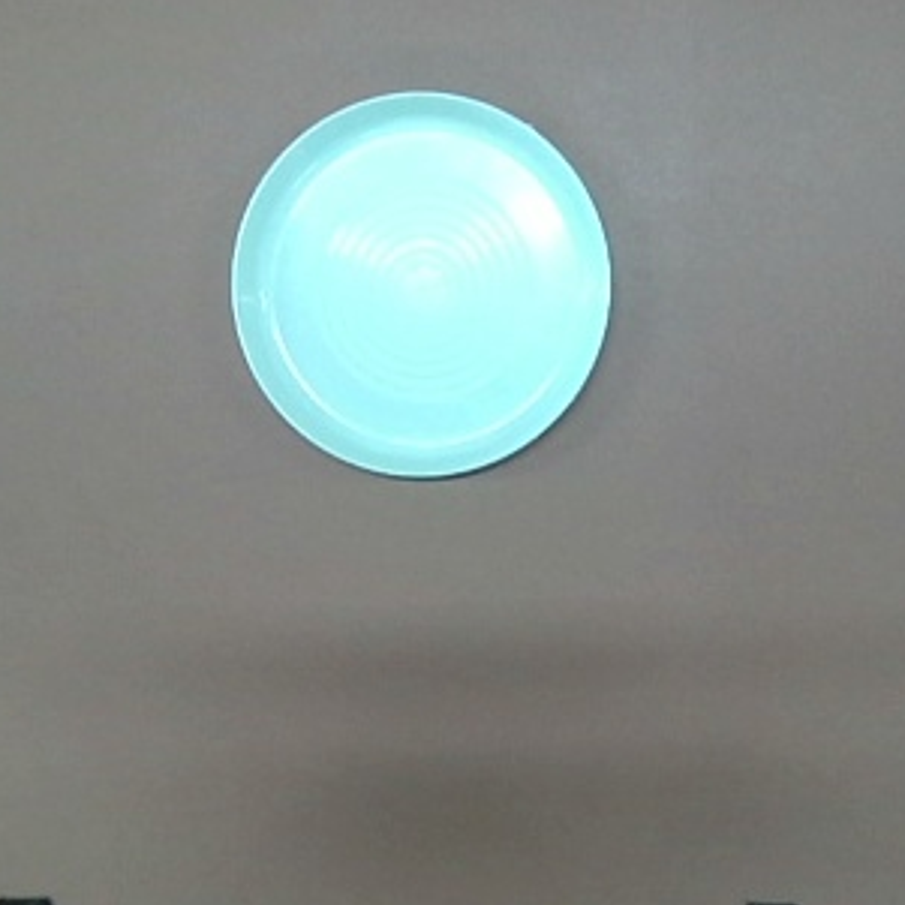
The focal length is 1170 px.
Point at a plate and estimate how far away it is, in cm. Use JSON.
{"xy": [422, 272], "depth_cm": 57.6}
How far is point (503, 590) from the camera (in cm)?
59.2
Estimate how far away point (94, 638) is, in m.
0.610
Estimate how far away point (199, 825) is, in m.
0.618
